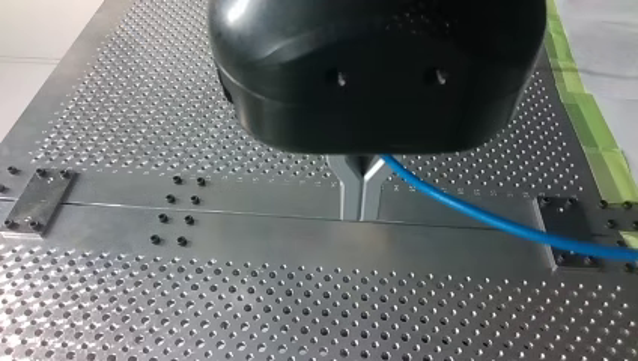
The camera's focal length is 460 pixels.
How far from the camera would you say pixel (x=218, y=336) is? 44.9 centimeters
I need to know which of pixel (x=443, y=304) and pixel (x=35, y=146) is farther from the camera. pixel (x=35, y=146)
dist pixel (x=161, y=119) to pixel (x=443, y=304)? 45.3 centimeters
